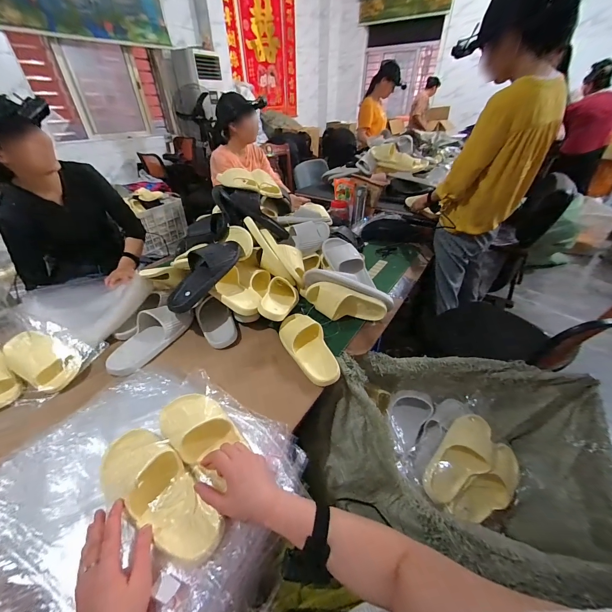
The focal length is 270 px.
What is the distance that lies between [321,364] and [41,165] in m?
1.191

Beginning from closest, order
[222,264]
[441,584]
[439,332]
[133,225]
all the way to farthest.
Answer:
[441,584]
[222,264]
[133,225]
[439,332]

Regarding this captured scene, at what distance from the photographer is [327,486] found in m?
0.654

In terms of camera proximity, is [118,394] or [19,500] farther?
[118,394]

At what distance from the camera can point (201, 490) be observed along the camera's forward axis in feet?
1.444

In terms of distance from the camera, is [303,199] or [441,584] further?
[303,199]

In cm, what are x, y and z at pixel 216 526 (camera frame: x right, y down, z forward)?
(-13.6, 33.4, 41.4)

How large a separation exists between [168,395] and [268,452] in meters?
0.263

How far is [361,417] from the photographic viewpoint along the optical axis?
0.711m

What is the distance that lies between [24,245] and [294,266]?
1.127 m

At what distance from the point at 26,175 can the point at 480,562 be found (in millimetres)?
1640

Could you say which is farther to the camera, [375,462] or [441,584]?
[375,462]

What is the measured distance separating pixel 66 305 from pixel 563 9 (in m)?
1.823

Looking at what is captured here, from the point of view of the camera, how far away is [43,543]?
40.4 centimetres

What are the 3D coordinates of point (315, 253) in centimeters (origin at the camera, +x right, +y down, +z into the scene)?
(3.6, -20.0, 103.4)

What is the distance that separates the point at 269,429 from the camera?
555 mm

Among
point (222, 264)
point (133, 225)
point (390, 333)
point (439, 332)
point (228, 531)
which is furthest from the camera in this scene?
point (390, 333)

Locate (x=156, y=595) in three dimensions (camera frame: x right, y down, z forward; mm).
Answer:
(-198, 383, 361)

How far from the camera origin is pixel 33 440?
52.3 centimetres

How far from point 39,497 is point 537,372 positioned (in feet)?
3.629

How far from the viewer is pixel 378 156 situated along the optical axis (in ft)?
6.207

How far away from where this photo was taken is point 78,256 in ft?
4.084

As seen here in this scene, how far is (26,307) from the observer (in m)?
0.893
